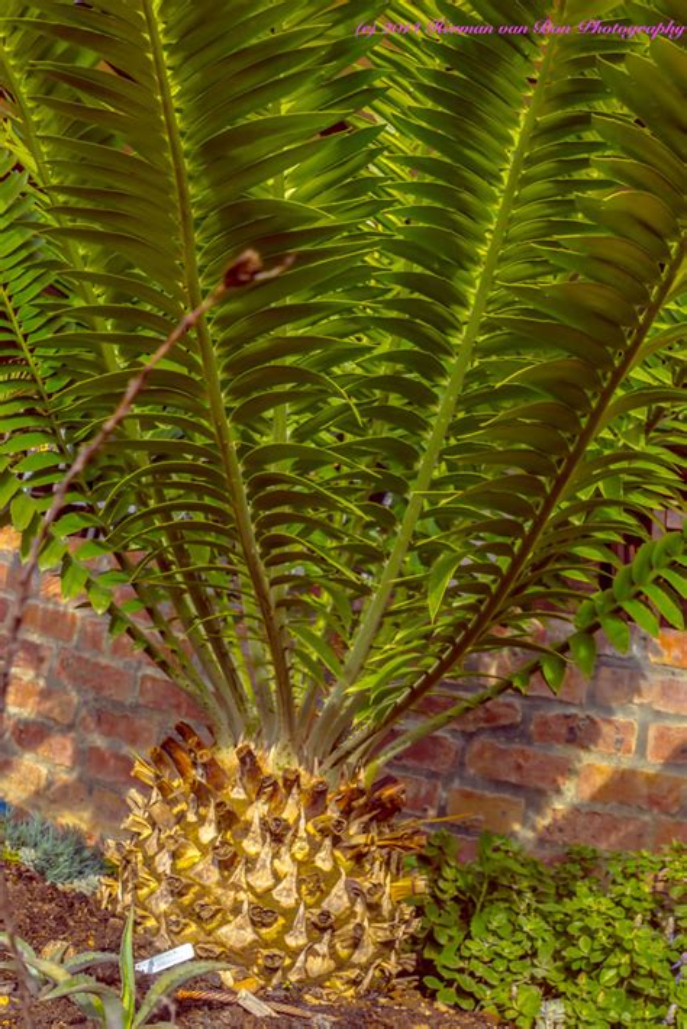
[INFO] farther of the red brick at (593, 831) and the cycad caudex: red brick
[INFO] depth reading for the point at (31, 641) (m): 4.15
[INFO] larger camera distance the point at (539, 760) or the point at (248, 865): point at (539, 760)
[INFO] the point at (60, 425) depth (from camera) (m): 2.84
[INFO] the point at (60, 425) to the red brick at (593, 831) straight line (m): 1.33
